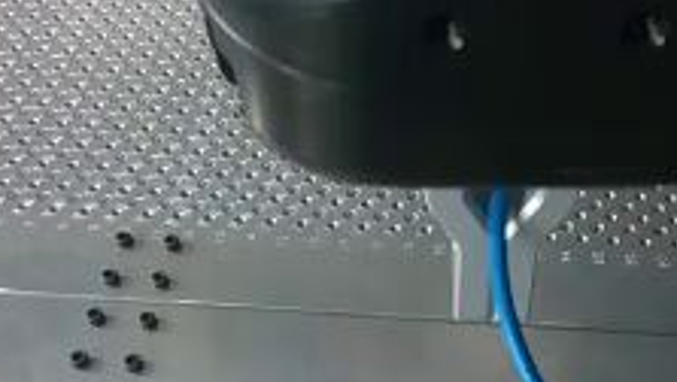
In terms of distance from the camera, does the surface at <560, 341> exceed the surface at <53, 159>?
a: No
b: Yes
a
If I'm looking through this camera, how far away is the surface at <132, 98>?
a: 13 inches
b: 27 inches
b
Depth reading at the surface at <338, 189>?
a: 24 inches
b: 52 inches
c: 113 inches
d: 245 inches
a
Estimate depth: the surface at <162, 128>.
a: 26 inches
b: 113 inches
c: 54 inches
d: 236 inches
a
distance from camera to the surface at <223, 159>?
a: 44 inches
b: 25 inches
b
Estimate the real-world distance between the surface at <53, 159> and the surface at <223, 159>.
a: 2 inches
b: 4 inches
b
Depth reading at the surface at <238, 304>?
a: 32 inches
b: 22 inches
b
